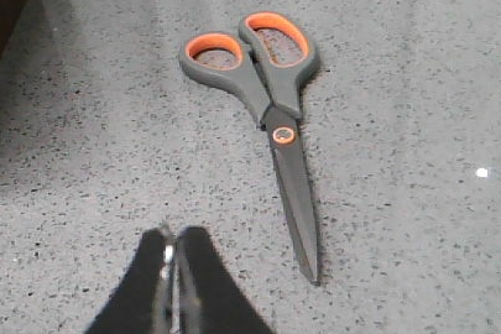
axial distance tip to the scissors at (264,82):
23 cm
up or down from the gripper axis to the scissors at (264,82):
down
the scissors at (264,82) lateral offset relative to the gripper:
5 cm right
